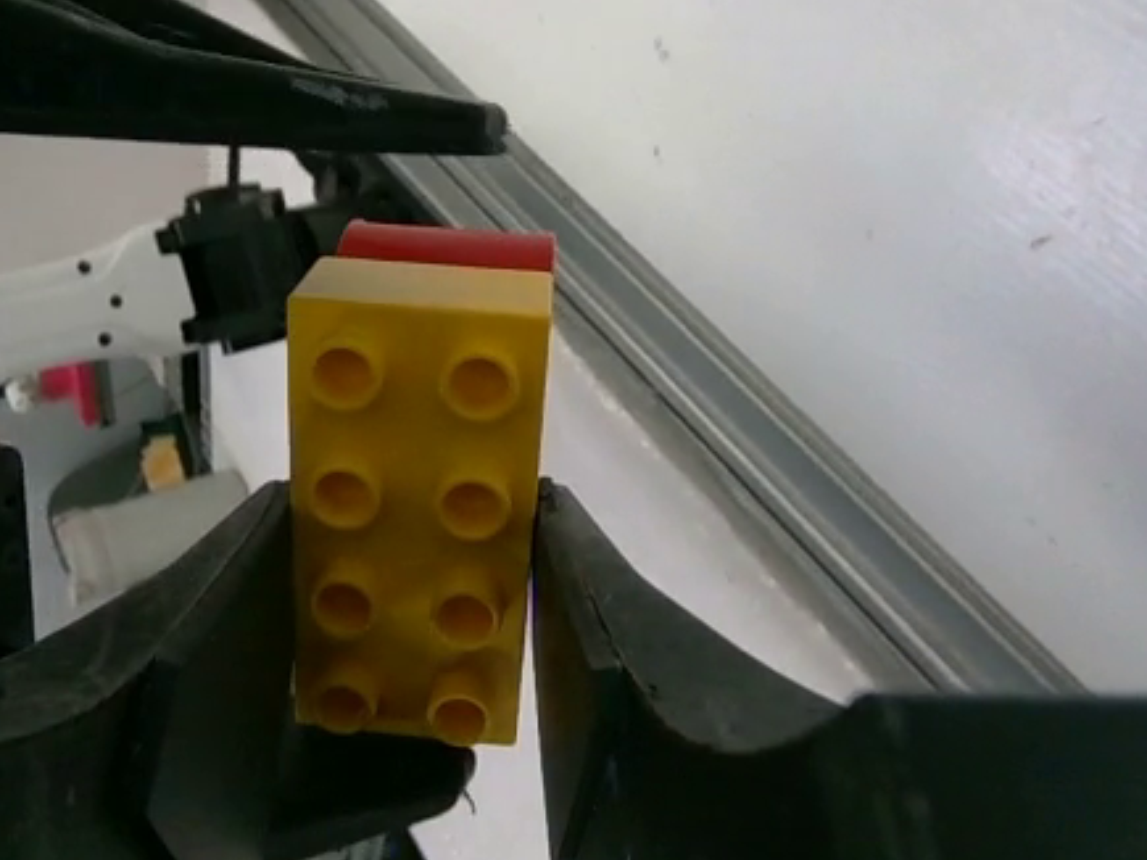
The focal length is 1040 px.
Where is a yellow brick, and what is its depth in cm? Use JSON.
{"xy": [417, 362], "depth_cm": 12.4}
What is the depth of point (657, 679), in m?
0.078
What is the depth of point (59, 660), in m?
0.082
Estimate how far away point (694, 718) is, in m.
0.067
